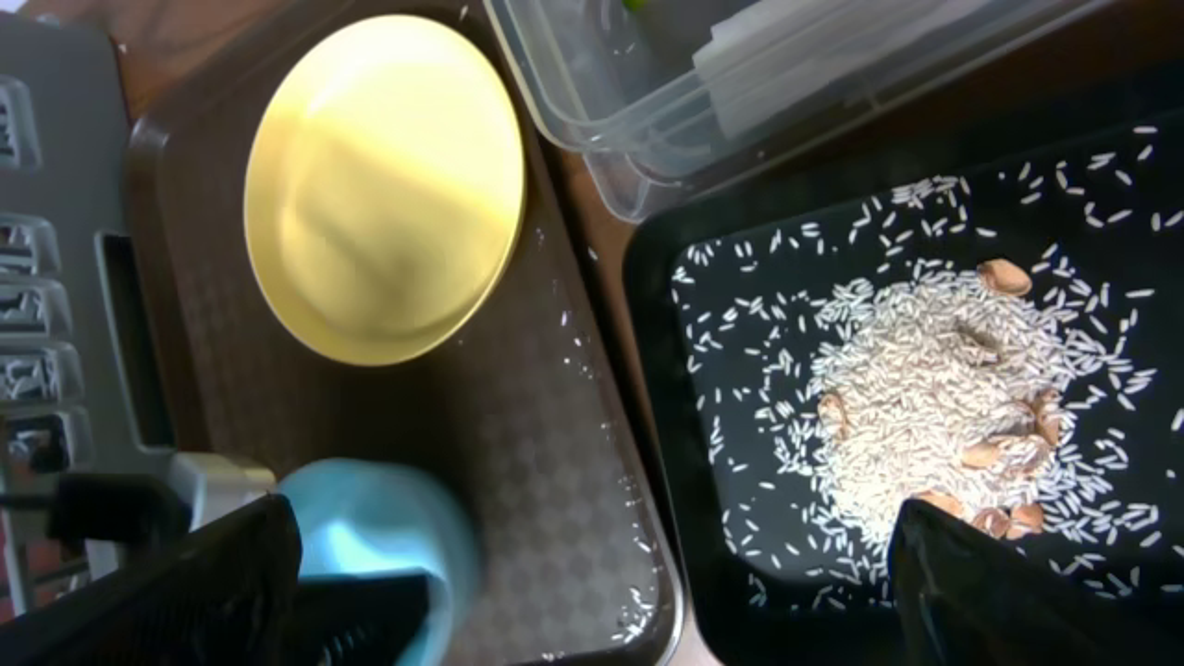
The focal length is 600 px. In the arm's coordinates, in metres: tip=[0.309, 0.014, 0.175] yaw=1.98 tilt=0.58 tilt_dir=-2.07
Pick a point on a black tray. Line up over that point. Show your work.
Black tray: at (753, 635)
Going straight down, the gripper lands at: (745, 419)
Offset right in the picture ≈ 0.004 m
Offset up in the picture ≈ -0.091 m
Picture right, in the arm's axes = (cos(yaw), sin(yaw)) = (cos(1.98), sin(1.98)) = (-0.398, 0.917)
Picture up, in the arm's axes = (-sin(yaw), cos(yaw)) = (-0.917, -0.398)
Move = offset right × picture right + offset up × picture up = 0.004 × (-0.398, 0.917) + (-0.091) × (-0.917, -0.398) = (0.082, 0.040) m
Goal = tip + move = (0.309, 0.014) + (0.082, 0.040) = (0.391, 0.054) m
Distance to move = √(0.082² + 0.040²) = 0.091 m
Already lined up (within 0.02 m)? 0.091 ≥ 0.02, so no
